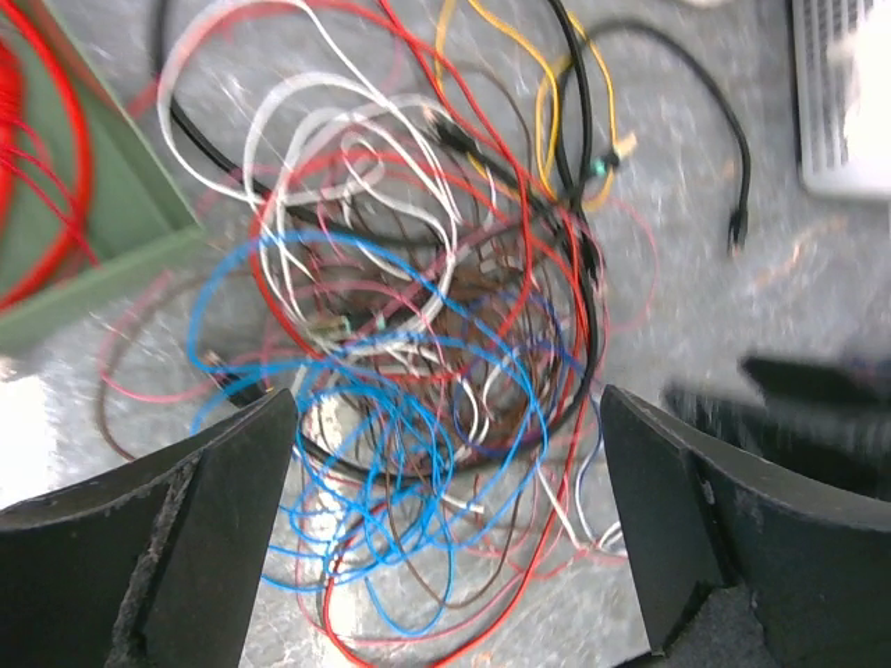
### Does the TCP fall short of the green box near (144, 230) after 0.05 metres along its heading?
Yes.

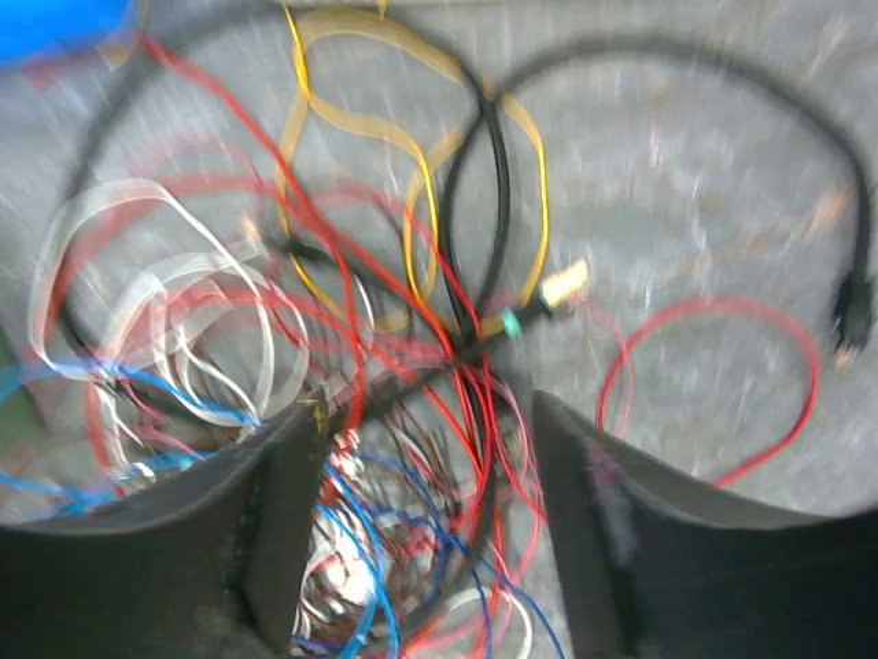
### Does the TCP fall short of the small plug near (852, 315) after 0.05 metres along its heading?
Yes.

